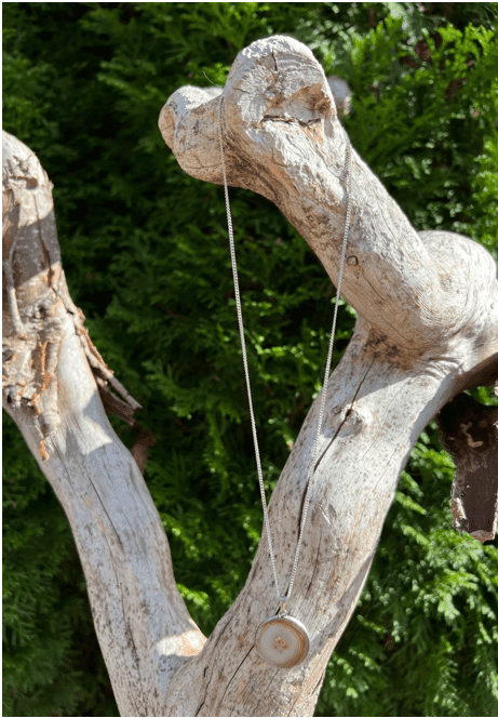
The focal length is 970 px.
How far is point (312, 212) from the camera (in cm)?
38.2
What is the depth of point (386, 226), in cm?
38.7
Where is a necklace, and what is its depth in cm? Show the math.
Pixel: (283, 626)
Edge pixels: (218, 107), (283, 665)
Size in the image = sqrt((283 - 218)^2 + (665 - 107)^2) = 562 px
Real size: about 21.6 cm
Distance from the camera = focal length * real size / size in the image = 970 * 21.6 / 562 = 37.3 cm
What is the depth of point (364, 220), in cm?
38.5
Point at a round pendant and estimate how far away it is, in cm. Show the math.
Pixel: (282, 641)
Edge pixels: (259, 626), (305, 656)
Size in the image = sqrt((305 - 259)^2 + (656 - 626)^2) = 55 px
Real size: about 2.1 cm
Distance from the camera = focal length * real size / size in the image = 970 * 2.1 / 55 = 37.0 cm
